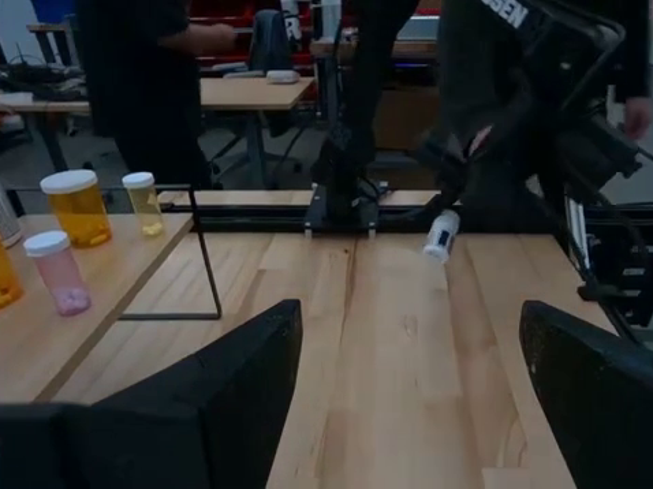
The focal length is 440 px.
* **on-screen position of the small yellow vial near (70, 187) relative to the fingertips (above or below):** Above
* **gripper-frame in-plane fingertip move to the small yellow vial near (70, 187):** Left by 30 cm; down by 3 cm
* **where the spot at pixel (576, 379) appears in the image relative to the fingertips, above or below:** Below
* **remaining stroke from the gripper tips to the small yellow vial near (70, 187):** 30 cm
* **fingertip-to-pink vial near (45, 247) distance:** 32 cm
